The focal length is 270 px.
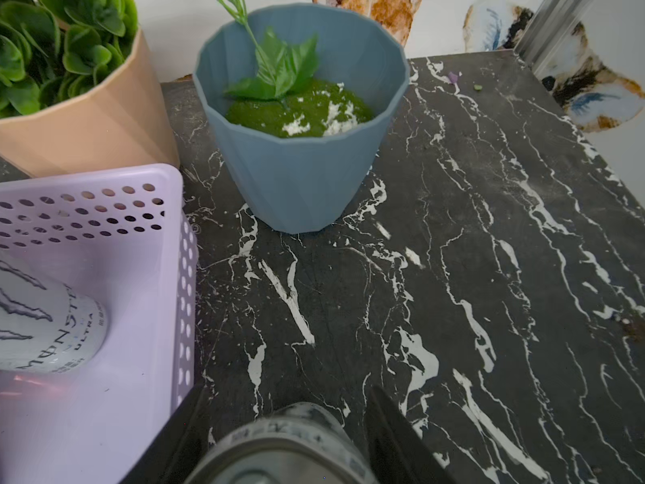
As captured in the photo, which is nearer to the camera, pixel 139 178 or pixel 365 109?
pixel 139 178

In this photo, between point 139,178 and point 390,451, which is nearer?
point 390,451

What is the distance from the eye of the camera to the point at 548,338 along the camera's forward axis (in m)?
0.241

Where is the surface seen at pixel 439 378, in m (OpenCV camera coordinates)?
(0.086, 0.097, 0.218)

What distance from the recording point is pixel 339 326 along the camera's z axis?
22.6 centimetres

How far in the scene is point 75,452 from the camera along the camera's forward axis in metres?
0.167

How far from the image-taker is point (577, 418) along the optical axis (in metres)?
0.217

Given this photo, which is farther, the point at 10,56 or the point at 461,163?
the point at 461,163

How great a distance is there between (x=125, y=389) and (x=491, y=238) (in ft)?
1.106

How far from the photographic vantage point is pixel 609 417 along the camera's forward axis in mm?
220

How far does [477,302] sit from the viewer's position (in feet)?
0.813

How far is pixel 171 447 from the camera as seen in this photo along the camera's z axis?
62 mm

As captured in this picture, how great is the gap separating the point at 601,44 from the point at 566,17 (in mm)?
54

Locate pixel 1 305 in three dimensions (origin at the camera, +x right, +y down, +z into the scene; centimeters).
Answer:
(-16.7, 3.1, 11.9)

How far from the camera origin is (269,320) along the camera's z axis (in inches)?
8.72

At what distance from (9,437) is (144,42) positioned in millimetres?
286

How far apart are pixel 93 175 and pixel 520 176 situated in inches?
15.50
